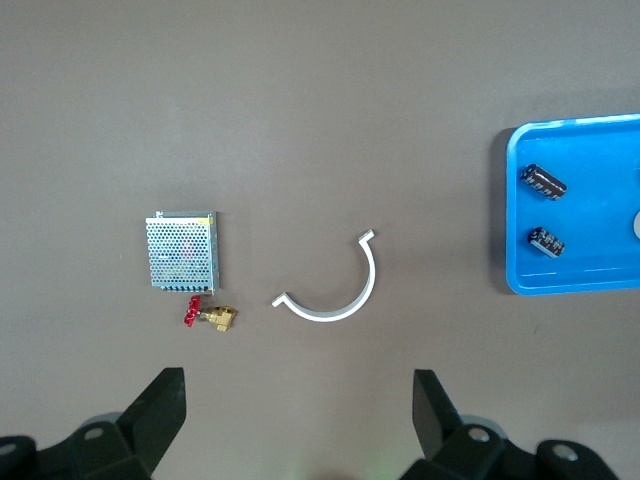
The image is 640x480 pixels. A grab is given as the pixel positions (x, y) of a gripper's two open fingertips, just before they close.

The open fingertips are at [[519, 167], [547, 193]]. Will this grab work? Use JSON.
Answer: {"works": false, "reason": "finger_hits_object"}

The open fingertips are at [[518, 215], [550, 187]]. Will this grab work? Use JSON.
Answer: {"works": false, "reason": "finger_hits_object"}

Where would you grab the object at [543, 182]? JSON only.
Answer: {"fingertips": [[532, 198], [541, 165]]}

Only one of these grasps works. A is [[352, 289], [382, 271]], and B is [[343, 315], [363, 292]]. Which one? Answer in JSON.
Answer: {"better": "A", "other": "too_narrow"}

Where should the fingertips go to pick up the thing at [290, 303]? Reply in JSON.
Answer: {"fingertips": [[343, 292], [362, 315]]}

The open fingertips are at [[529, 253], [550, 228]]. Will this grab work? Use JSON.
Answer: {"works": true}

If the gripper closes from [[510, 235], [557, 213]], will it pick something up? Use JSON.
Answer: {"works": false, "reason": "slips"}

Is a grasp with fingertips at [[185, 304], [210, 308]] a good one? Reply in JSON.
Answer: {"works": true}

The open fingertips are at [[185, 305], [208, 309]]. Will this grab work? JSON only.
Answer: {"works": true}

